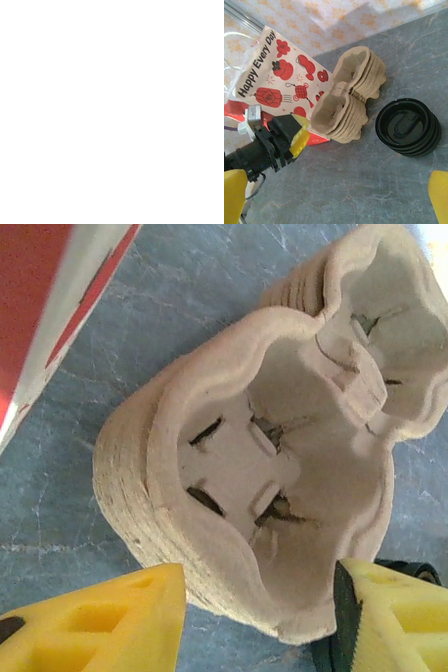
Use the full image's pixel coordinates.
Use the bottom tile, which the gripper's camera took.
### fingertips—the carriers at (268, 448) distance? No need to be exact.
About 0.09 metres.

